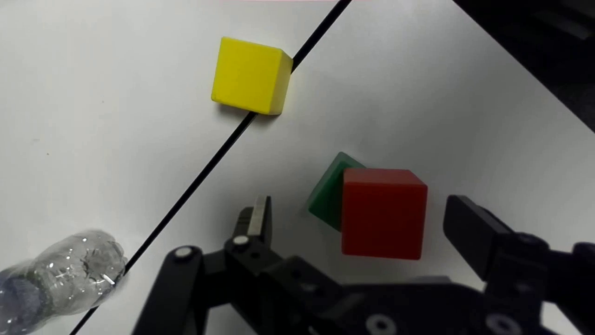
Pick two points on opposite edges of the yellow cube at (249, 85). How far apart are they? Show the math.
Actual span: about 4.9 cm
Edge pixels: (244, 109), (258, 44)
Span in pixels = sqrt((258 - 244)^2 + (109 - 44)^2) = 66 px
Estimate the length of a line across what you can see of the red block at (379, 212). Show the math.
Actual span: about 5.0 cm
Edge pixels: (342, 211), (425, 215)
Span in pixels = sqrt((425 - 342)^2 + (215 - 211)^2) = 83 px
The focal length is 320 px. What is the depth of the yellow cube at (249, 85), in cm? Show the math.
Distance = focal length * actual span / span in pixels = 320 * 4.9 / 66 = 23.8 cm
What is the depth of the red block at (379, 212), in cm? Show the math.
Distance = focal length * actual span / span in pixels = 320 * 5.0 / 83 = 19.3 cm
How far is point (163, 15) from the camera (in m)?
0.29
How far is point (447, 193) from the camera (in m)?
0.29
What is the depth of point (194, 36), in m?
0.29
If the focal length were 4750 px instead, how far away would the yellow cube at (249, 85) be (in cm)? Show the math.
Distance = focal length * actual span / span in pixels = 4750 * 4.9 / 66 = 352.7 cm
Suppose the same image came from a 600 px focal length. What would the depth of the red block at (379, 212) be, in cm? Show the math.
Distance = focal length * actual span / span in pixels = 600 * 5.0 / 83 = 36.1 cm
